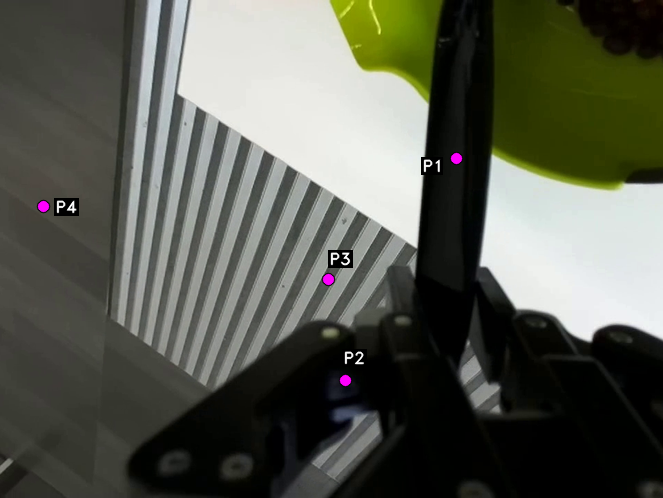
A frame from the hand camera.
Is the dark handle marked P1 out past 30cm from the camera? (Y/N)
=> N.
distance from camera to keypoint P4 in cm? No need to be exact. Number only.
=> 195
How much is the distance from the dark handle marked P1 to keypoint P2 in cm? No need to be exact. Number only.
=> 6
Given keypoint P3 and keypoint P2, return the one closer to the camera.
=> keypoint P2
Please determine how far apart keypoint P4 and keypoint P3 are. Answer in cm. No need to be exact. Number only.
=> 190
